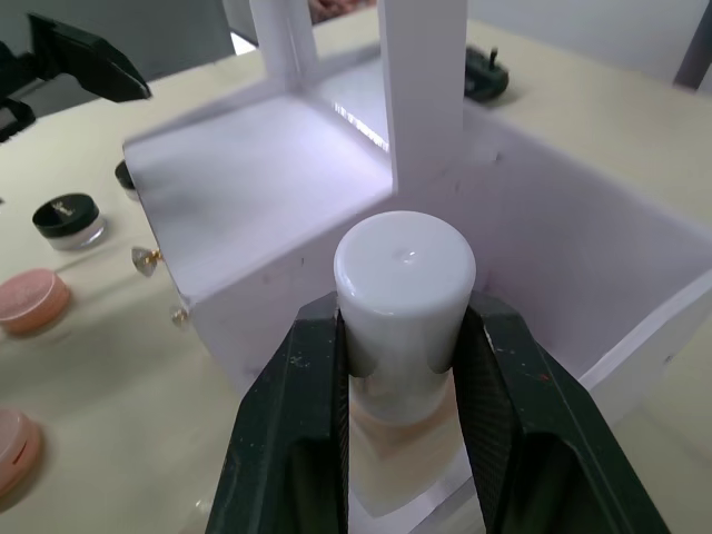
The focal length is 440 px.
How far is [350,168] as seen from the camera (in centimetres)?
23.7

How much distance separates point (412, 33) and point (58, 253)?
1.272 ft

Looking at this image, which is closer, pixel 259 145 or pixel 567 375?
pixel 567 375

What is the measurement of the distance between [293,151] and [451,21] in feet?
0.41

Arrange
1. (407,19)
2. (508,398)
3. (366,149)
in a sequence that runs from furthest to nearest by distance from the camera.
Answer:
(366,149) → (407,19) → (508,398)

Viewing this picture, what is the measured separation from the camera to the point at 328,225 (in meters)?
0.20

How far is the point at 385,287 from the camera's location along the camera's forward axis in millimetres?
76

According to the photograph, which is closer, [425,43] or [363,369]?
[363,369]

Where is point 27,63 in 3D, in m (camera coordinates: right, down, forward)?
(-0.157, -0.095, 0.206)

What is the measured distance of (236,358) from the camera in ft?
0.72

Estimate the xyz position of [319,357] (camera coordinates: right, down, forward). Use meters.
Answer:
(-0.006, 0.015, 0.070)

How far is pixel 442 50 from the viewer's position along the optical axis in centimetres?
16.6

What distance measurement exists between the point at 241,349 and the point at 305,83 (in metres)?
0.20

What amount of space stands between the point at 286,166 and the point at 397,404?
0.18 metres

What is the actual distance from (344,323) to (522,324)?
3.2 cm

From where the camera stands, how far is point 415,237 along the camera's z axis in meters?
0.09

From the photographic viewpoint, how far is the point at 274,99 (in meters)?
0.31

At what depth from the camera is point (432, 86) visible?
6.90 inches

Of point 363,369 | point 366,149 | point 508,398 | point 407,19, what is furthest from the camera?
point 366,149

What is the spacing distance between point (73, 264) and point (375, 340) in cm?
39.9

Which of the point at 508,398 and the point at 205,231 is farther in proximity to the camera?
the point at 205,231

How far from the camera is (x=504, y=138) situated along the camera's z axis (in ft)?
0.74

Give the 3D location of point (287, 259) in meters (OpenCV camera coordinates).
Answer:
(-0.031, -0.001, 0.197)
